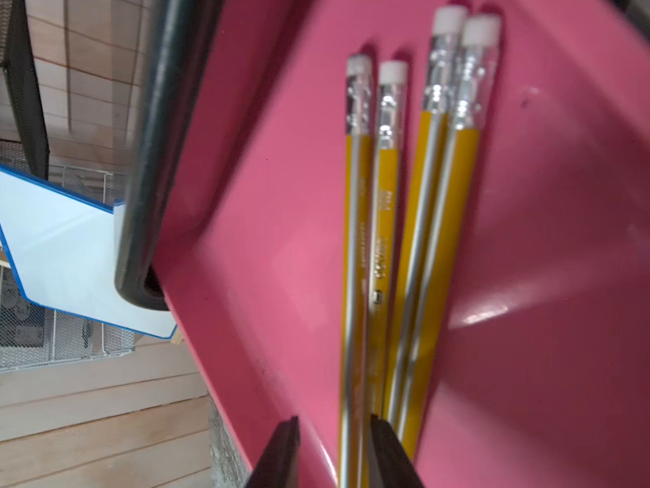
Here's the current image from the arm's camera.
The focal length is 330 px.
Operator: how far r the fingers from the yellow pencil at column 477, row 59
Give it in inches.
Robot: 3.8 in.
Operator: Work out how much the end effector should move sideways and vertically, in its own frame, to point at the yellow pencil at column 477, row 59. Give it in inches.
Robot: Right by 1.1 in, up by 3.5 in.
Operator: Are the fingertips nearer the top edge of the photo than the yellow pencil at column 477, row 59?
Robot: No.
